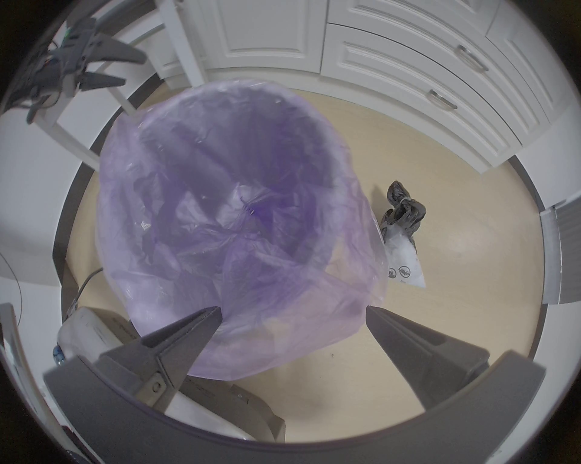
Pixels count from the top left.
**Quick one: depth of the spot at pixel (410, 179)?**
37.4 centimetres

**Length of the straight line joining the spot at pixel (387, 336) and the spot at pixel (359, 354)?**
31.9 centimetres

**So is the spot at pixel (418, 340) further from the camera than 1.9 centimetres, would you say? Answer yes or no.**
yes

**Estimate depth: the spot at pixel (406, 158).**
39.2 centimetres

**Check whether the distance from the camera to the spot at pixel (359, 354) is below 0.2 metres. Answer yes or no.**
no

